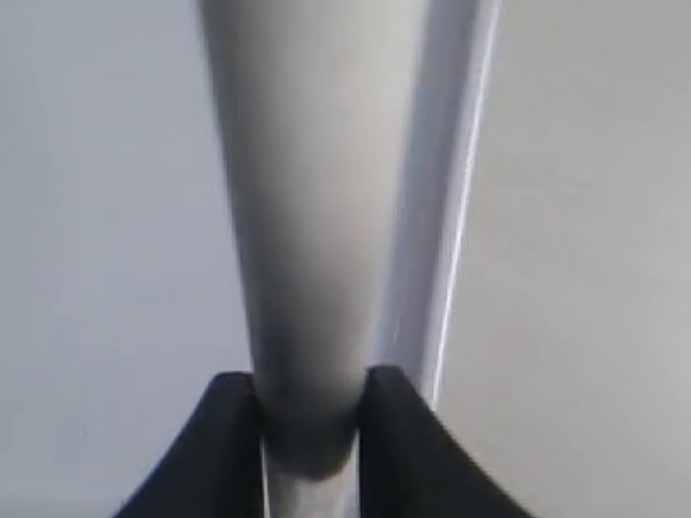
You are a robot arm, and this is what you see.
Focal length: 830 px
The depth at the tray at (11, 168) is 25.0cm.
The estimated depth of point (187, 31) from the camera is 24.3cm.
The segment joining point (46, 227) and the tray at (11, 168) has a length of 2.1cm.
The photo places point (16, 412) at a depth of 27.9cm.
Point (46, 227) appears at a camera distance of 25.8cm.
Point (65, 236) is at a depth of 26.0cm.
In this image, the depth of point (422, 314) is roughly 28.3cm.
